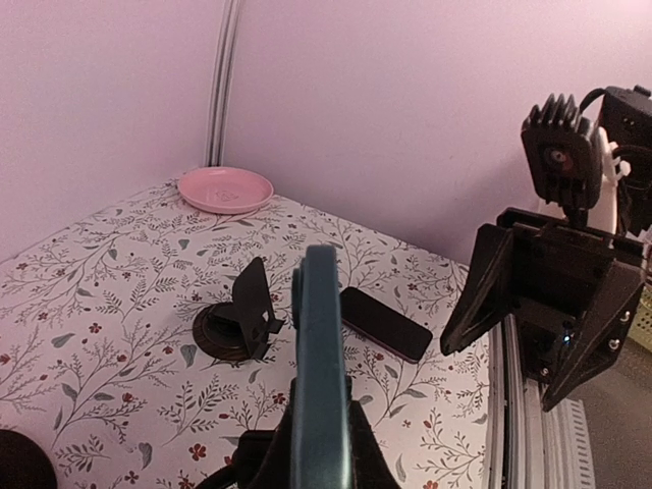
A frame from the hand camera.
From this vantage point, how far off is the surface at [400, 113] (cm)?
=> ~62.7 cm
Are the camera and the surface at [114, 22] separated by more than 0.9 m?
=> no
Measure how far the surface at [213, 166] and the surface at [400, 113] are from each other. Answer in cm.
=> ~42.5 cm
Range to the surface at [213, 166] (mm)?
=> ~753 mm
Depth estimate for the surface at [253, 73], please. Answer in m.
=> ~0.709 m
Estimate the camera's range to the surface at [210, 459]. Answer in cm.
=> ~26.2 cm
